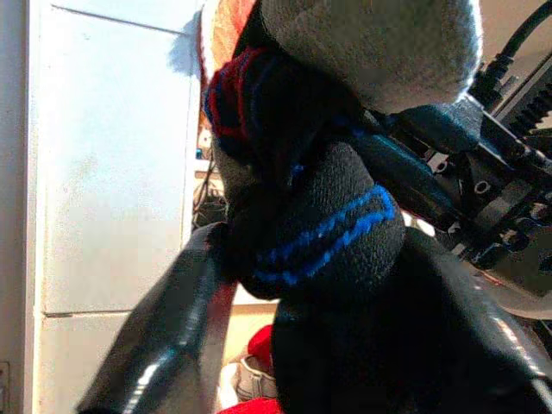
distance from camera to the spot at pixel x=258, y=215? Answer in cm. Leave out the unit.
7.8
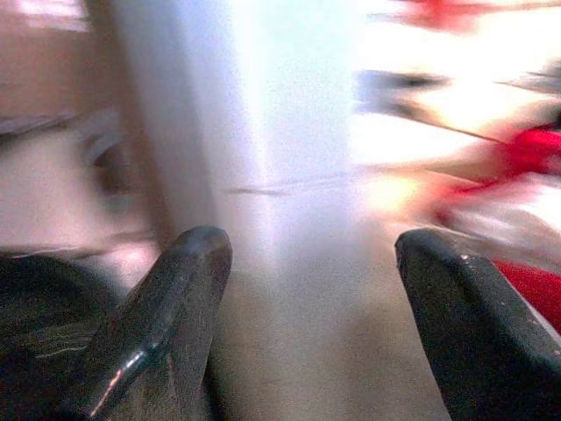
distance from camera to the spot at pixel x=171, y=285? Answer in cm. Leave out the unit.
6.8
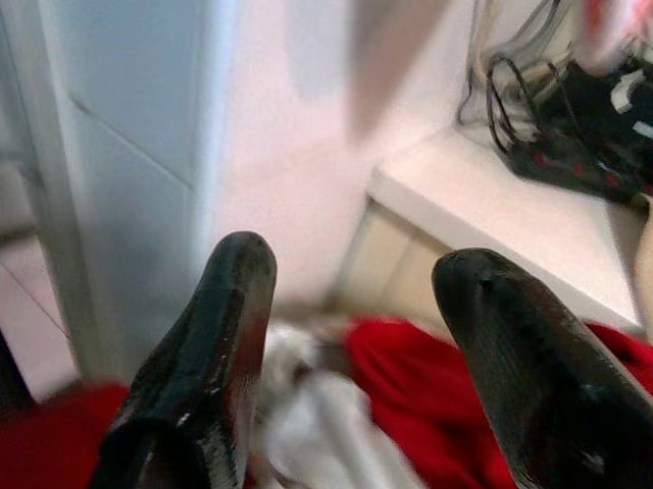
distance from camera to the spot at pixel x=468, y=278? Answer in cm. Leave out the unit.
8.7
